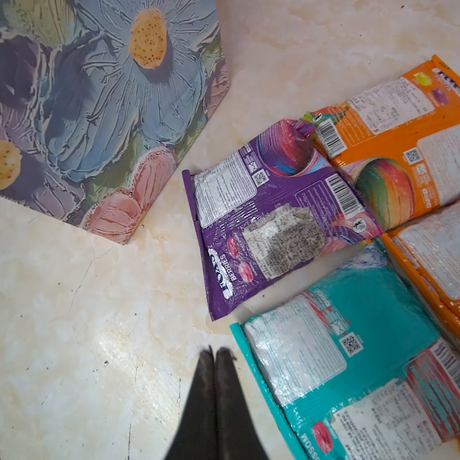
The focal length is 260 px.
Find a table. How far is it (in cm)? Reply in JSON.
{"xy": [93, 357], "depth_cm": 24.8}
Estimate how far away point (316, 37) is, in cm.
31.1
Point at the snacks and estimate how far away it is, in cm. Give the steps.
Pixel: (296, 348)
Edge pixels: (276, 422), (436, 329)
Span in the image = sqrt((436 - 276)**2 + (422 - 329)**2) = 185 px
Physical span ~ 13.1 cm
Distance = focal length * physical span / span in the image = 260 * 13.1 / 185 = 18.4 cm
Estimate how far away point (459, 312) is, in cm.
19.0
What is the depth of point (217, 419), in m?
0.065
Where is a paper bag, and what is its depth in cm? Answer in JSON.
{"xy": [33, 93], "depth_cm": 13.6}
